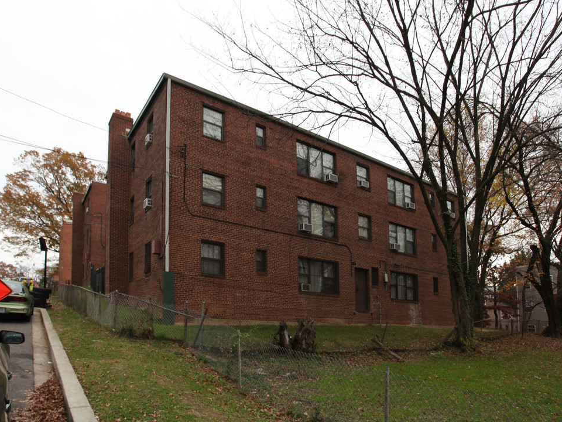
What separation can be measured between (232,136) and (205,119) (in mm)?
1268

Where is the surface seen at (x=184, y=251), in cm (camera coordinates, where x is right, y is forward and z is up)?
(-339, 1640, -142)

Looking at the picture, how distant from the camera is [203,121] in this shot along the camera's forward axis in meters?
18.0

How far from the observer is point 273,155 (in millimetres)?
20123

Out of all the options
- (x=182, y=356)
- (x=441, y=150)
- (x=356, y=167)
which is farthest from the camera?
(x=356, y=167)

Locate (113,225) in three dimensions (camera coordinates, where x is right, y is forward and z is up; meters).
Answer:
(-7.48, 20.97, -0.64)

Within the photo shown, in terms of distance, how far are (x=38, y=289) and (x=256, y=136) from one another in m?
11.5

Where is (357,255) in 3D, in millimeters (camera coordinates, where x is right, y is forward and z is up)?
(3756, 23180, -2173)

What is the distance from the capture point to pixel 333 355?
553 inches

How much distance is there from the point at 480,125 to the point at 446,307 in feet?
36.0

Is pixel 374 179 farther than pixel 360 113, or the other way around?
pixel 374 179

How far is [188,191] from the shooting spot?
1698 centimetres

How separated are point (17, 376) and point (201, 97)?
1250 centimetres

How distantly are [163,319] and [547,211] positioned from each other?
58.9 feet

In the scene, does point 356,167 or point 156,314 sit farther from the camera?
point 356,167

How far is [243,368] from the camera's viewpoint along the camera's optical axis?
8.90 meters

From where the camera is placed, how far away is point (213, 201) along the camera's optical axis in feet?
58.5

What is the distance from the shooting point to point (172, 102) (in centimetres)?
1716

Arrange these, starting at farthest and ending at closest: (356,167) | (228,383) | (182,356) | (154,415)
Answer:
(356,167)
(182,356)
(228,383)
(154,415)

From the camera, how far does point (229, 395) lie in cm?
768

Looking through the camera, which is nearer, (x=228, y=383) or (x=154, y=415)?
(x=154, y=415)

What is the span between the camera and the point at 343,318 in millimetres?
21687

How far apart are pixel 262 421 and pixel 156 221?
11755 millimetres
